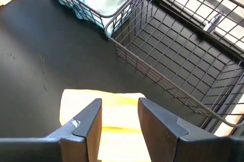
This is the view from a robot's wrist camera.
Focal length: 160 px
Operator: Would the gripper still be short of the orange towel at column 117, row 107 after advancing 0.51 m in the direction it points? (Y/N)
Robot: N
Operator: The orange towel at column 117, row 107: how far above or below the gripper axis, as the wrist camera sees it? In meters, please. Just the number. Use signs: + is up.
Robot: -0.128
